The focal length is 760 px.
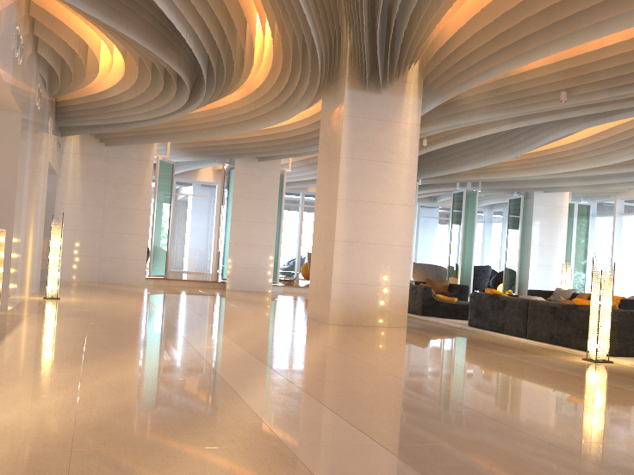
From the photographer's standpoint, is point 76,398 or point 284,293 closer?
point 76,398

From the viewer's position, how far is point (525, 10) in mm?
8345

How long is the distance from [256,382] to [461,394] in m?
1.54

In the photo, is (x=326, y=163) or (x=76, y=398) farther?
(x=326, y=163)

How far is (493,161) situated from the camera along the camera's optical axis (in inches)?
704

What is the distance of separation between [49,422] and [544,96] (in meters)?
9.37

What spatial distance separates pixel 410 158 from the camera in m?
11.7

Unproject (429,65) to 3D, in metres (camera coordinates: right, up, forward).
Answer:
(1.67, 2.55, 11.34)

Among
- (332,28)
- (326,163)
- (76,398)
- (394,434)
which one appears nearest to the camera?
(394,434)

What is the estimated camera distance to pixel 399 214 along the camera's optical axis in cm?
1162

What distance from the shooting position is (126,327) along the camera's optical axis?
9.08m

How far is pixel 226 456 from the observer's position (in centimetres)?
353

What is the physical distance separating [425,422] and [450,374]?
7.24ft

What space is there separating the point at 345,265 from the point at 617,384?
5238 mm

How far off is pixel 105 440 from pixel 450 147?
15.8 meters

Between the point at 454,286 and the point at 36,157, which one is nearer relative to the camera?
the point at 36,157

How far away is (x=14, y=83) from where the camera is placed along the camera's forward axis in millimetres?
9153

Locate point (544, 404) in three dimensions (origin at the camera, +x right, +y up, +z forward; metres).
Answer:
(1.66, -1.22, 5.47)

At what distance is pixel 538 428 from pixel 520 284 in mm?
19519

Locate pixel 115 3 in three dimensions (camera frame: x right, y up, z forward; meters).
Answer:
(-2.30, 2.68, 8.95)

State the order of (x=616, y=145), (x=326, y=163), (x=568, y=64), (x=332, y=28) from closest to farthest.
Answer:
(x=332, y=28) → (x=568, y=64) → (x=326, y=163) → (x=616, y=145)

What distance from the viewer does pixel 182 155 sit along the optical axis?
2165 cm

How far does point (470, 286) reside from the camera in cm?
2281
